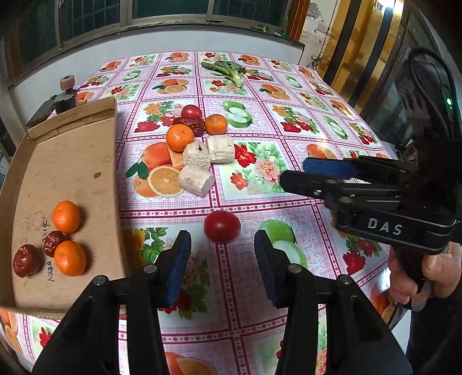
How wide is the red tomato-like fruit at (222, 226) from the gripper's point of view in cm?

roughly 3.2 centimetres

